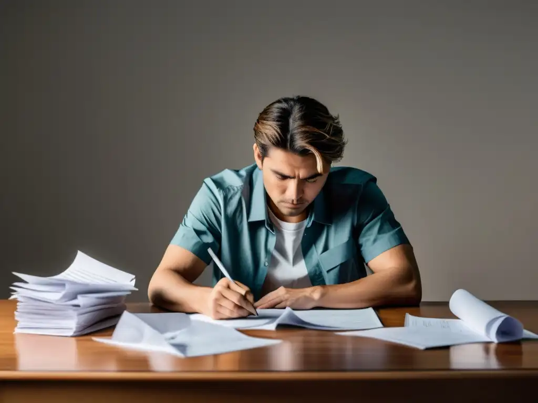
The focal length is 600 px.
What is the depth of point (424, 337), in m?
1.114
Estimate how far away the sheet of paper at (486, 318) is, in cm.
114.6
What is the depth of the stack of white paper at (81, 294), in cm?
119.6
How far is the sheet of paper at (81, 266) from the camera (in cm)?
139.1
